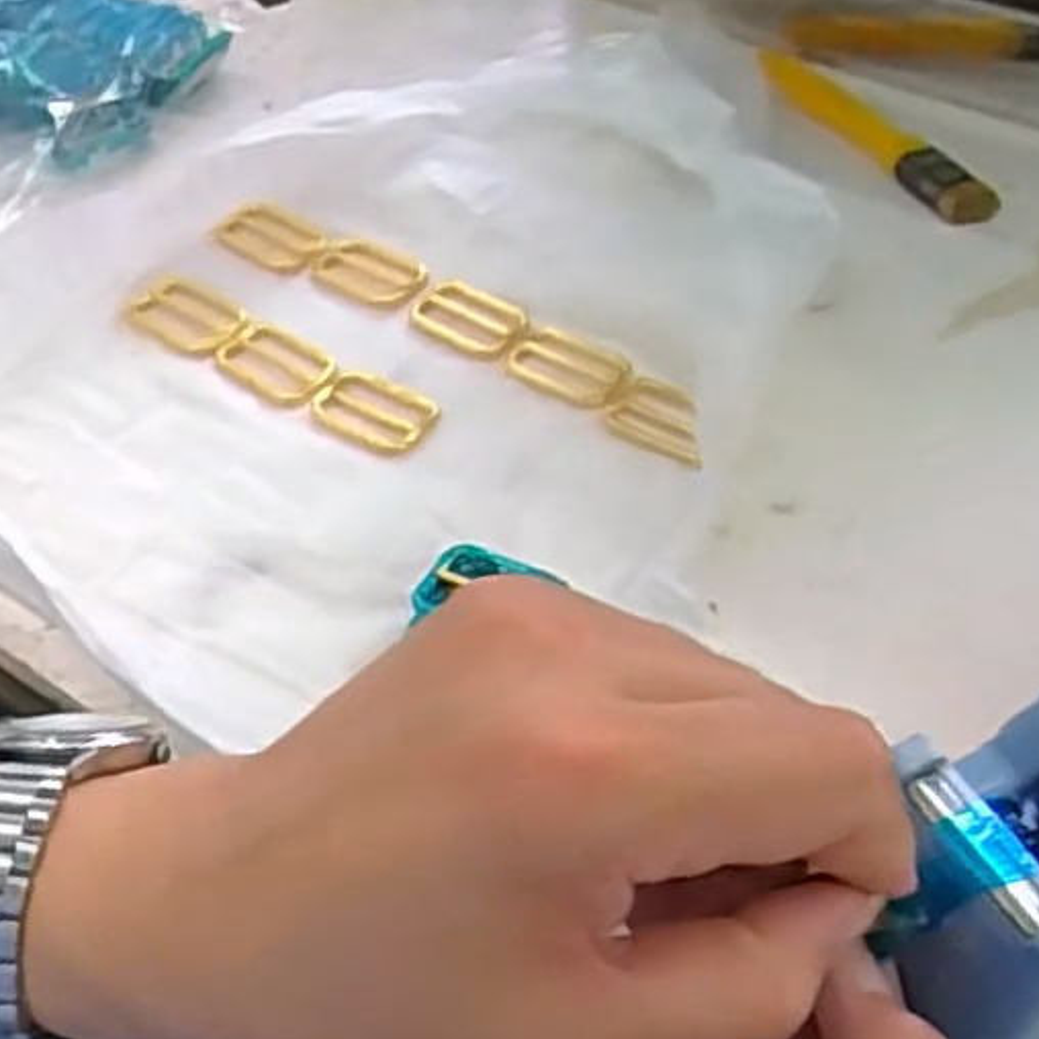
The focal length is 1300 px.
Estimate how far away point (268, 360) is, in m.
0.503
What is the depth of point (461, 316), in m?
0.513
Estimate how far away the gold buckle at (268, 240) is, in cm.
54.8
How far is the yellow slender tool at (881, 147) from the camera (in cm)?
58.2
